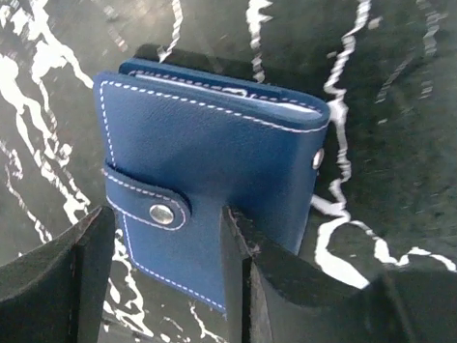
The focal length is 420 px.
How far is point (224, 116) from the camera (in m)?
0.124
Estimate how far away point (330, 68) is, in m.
0.118
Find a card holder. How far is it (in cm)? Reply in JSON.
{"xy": [212, 136], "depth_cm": 13.0}
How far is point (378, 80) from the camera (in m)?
0.114
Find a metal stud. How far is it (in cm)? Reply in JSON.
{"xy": [160, 213], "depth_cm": 15.8}
